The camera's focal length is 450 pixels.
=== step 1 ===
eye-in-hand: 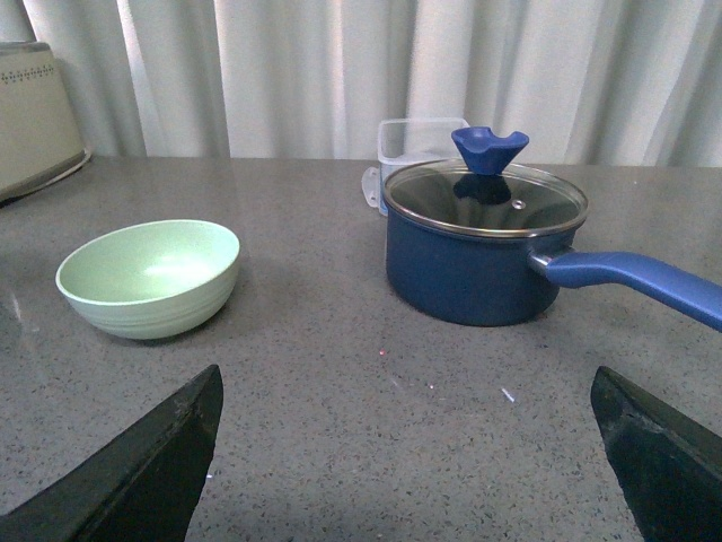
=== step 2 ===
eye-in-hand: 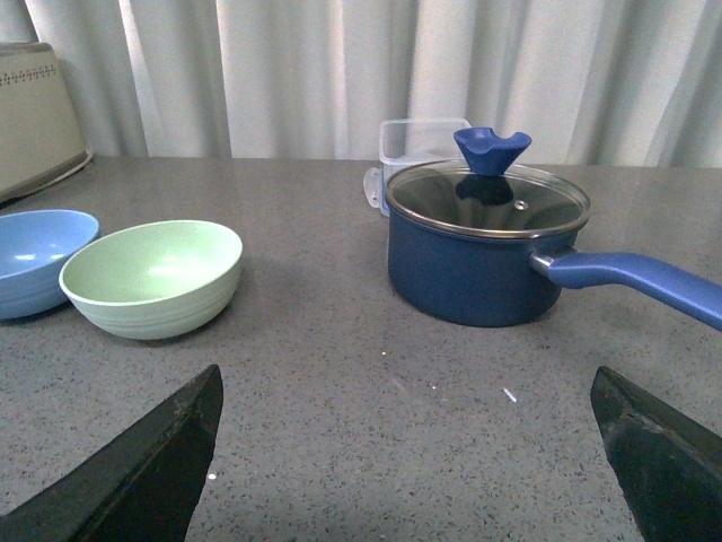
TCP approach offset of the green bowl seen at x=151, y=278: 27.5 cm
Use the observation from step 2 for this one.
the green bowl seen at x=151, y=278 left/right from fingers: 20.0 cm left
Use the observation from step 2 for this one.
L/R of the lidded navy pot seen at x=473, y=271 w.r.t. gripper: Right
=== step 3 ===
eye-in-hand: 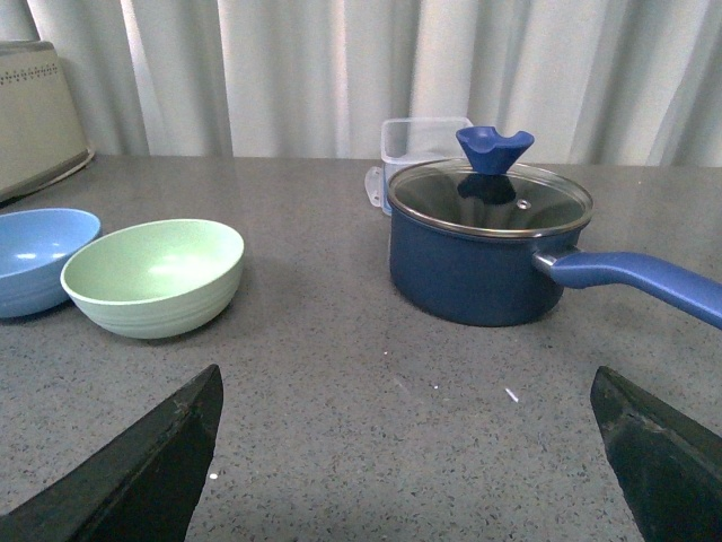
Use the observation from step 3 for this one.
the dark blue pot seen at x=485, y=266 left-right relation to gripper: Right
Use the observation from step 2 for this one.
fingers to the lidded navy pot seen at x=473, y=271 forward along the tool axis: 22.0 cm
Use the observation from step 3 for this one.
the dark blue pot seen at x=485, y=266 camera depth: 33.3 cm
